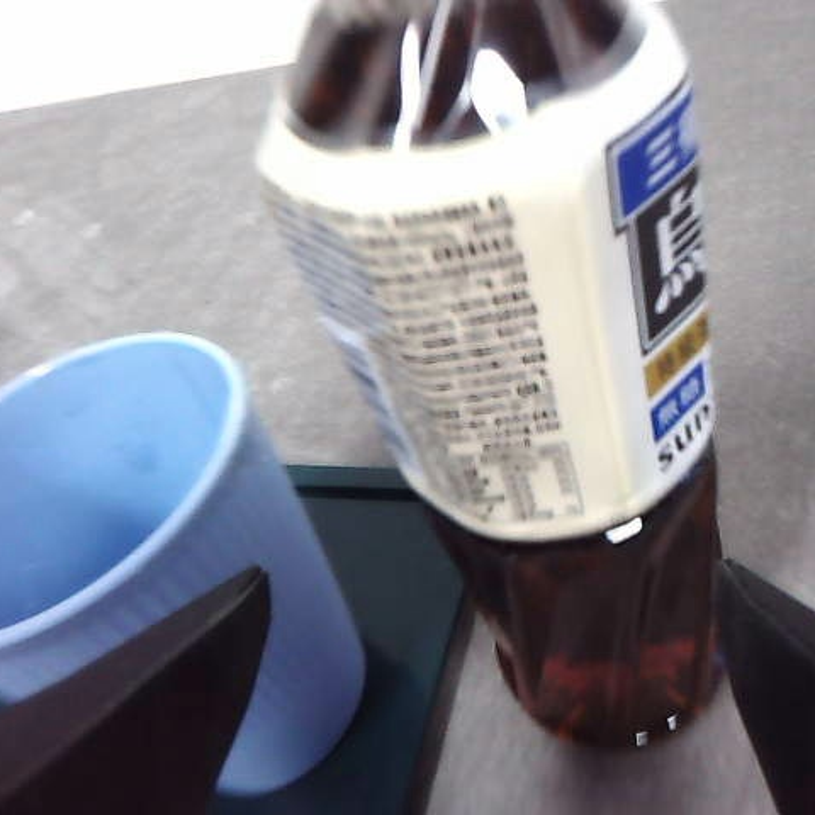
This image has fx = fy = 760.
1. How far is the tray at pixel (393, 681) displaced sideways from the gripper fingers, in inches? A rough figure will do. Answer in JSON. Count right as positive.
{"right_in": -1}
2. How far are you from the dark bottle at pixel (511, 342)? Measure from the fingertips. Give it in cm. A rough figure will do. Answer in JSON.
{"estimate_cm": 4}
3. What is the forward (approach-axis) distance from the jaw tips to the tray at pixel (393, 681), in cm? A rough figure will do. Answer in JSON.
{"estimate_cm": 8}
